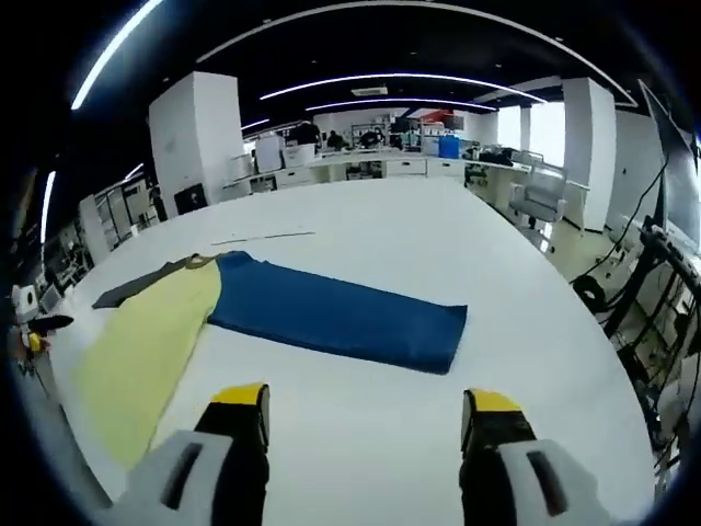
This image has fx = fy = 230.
**Question:** The blue sleeve located at (340,318) or pixel (344,147), which one's closer?
**Answer:** the blue sleeve located at (340,318)

**Question:** What's the depth to pixel (229,441), in inches? Roughly is fine.
**Answer:** 2 inches

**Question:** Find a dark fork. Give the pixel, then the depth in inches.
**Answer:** no dark fork in this image

